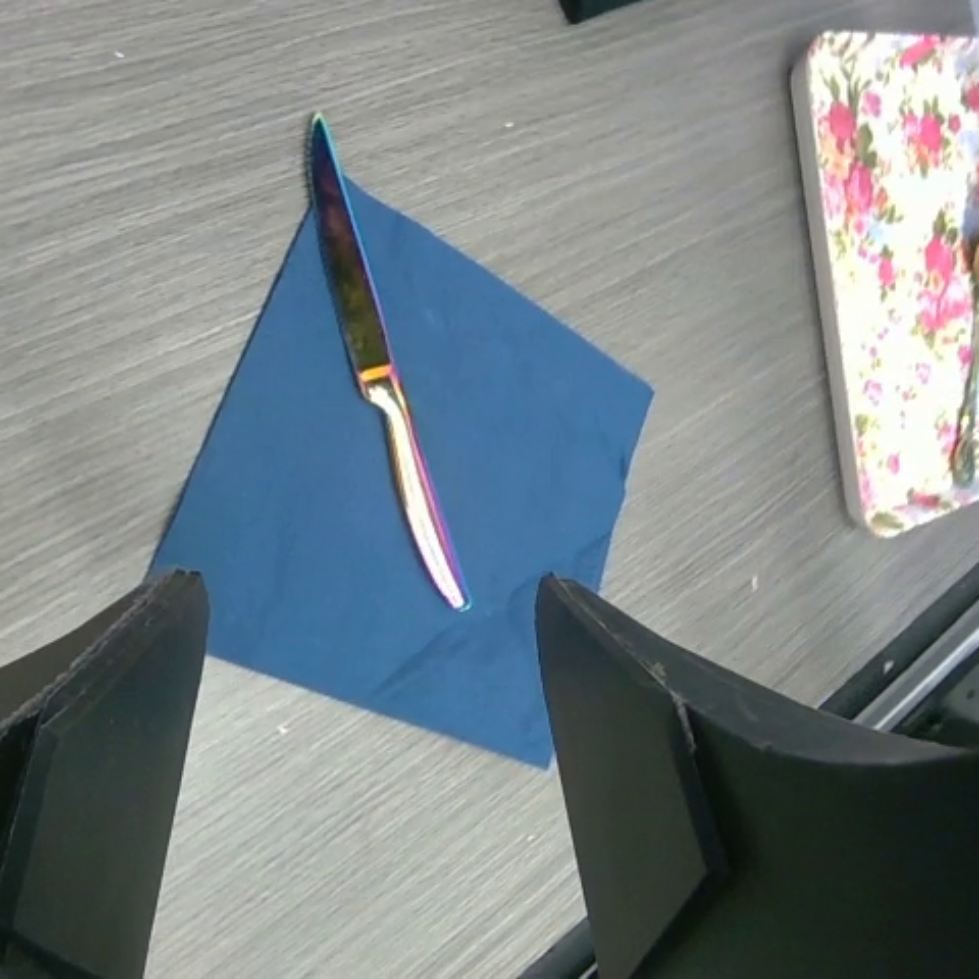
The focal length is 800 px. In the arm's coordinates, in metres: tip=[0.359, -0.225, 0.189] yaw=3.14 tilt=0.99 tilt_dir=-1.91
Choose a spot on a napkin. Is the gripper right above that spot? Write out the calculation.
Napkin: pixel (325, 600)
Where the gripper would land: (172, 555)
Offset right in the picture ≈ 0.062 m
Offset up in the picture ≈ -0.020 m
Picture right, in the arm's axes = (cos(yaw), sin(yaw)) = (cos(3.14), sin(3.14)) = (-1.000, 0.002)
Picture up, in the arm's axes = (-sin(yaw), cos(yaw)) = (-0.002, -1.000)
Move = offset right × picture right + offset up × picture up = 0.062 × (-1.000, 0.002) + (-0.020) × (-0.002, -1.000) = (-0.062, 0.020) m
New position = tip + move = (0.359, -0.225) + (-0.062, 0.020) = (0.297, -0.205) m
Distance to move = √((-0.062)² + 0.020²) = 0.065 m
Lined up (within 0.02 m)? 0.065 ≥ 0.02, so no
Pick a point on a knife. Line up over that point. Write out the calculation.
Knife: pixel (337, 233)
Where the gripper would land: (172, 555)
Offset right in the picture ≈ 0.064 m
Offset up in the picture ≈ 0.130 m
Picture right, in the arm's axes = (cos(yaw), sin(yaw)) = (cos(3.14), sin(3.14)) = (-1.000, 0.002)
Picture up, in the arm's axes = (-sin(yaw), cos(yaw)) = (-0.002, -1.000)
Move = offset right × picture right + offset up × picture up = 0.064 × (-1.000, 0.002) + 0.130 × (-0.002, -1.000) = (-0.064, -0.130) m
New position = tip + move = (0.359, -0.225) + (-0.064, -0.130) = (0.295, -0.355) m
Distance to move = √((-0.064)² + (-0.130)²) = 0.145 m
Already lined up (within 0.02 m)? 0.145 ≥ 0.02, so no
